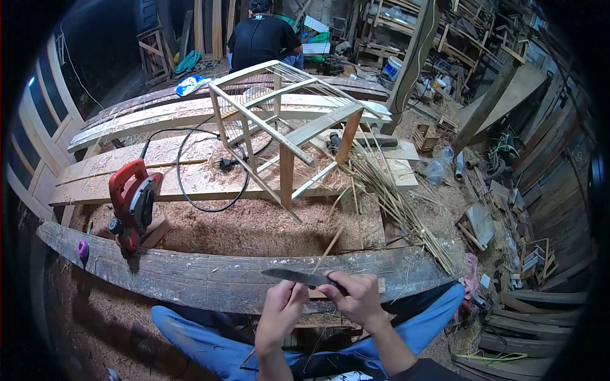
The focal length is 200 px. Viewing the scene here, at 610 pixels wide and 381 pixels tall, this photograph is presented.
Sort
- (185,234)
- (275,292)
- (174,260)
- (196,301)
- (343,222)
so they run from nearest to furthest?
(275,292) < (196,301) < (174,260) < (185,234) < (343,222)

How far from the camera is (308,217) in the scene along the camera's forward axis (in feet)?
3.098

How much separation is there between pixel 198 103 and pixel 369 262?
0.864 m

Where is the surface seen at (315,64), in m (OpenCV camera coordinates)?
(0.131, -1.703, 2.175)

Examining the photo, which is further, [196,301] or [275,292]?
[196,301]

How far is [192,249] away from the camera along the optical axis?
2.455ft

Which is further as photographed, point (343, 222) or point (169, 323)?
point (343, 222)

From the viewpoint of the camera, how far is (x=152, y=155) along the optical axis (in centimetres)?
52.6

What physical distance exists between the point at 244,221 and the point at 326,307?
59.4 cm

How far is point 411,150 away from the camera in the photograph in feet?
2.230

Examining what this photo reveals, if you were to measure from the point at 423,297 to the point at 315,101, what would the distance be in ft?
2.812

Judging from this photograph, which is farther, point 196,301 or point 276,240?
point 276,240

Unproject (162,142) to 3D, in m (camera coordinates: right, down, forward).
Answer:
(-0.529, -0.189, 0.558)

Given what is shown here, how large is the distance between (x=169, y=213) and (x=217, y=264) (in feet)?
2.137

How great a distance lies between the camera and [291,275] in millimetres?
261

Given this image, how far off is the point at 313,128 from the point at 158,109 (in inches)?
32.29

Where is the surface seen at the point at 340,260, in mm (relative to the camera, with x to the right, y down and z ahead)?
(80, 154, 424)

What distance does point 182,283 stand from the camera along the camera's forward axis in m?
0.343

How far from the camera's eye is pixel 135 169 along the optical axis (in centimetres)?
37.3

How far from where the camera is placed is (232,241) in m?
0.804

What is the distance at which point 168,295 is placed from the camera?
31.7 cm

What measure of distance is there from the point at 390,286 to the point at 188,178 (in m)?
0.621

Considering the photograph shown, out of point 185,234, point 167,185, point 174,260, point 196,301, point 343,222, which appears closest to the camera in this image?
point 196,301
